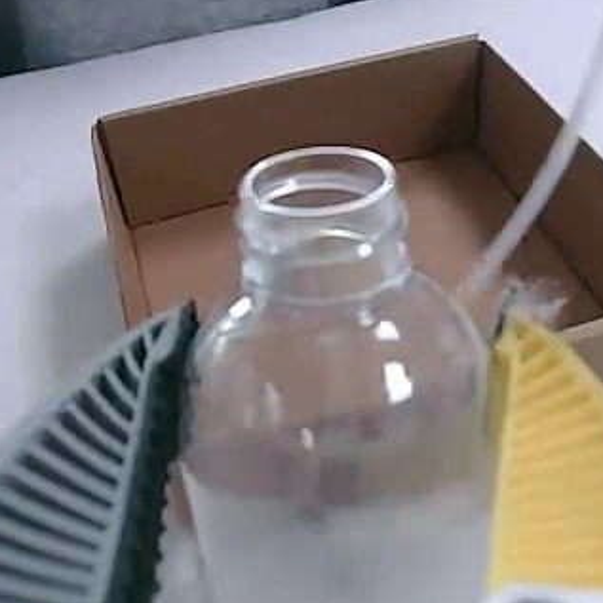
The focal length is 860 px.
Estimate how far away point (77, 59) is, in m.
0.446
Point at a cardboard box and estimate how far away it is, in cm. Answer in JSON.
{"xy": [465, 128], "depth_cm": 34.6}
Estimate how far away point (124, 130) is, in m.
0.313
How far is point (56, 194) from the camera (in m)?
0.377
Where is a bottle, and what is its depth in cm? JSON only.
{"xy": [337, 447], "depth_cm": 10.5}
